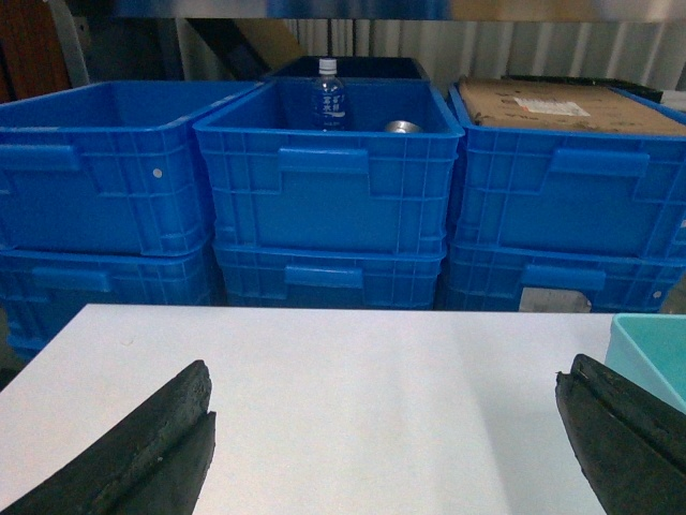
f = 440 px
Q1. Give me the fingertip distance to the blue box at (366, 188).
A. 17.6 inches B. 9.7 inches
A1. A. 17.6 inches

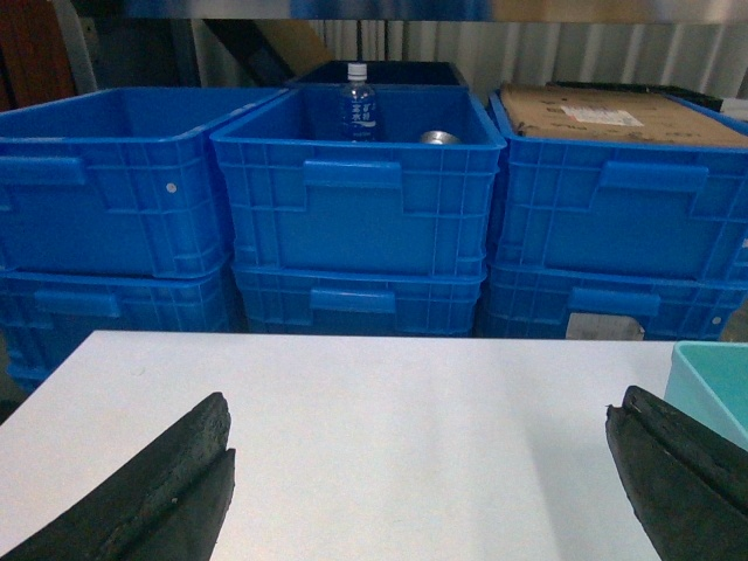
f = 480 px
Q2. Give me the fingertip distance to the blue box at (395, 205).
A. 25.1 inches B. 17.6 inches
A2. B. 17.6 inches

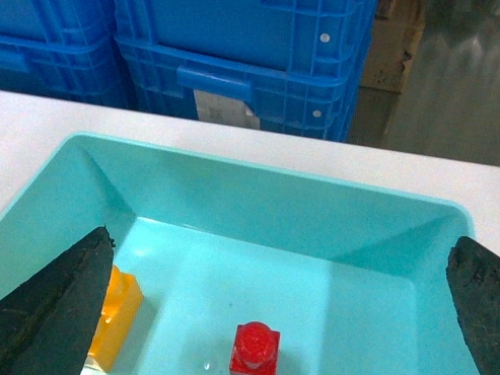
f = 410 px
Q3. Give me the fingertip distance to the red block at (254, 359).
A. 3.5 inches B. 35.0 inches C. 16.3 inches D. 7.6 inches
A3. D. 7.6 inches

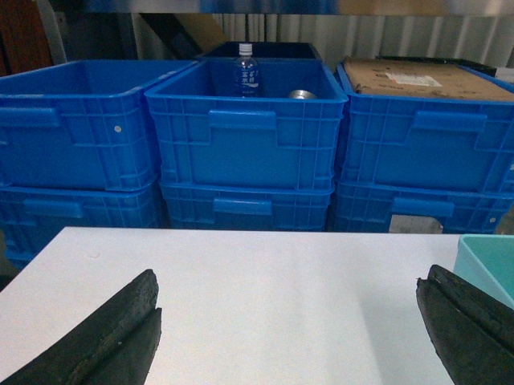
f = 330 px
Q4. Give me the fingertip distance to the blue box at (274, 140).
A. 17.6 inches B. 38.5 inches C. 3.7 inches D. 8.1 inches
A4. A. 17.6 inches

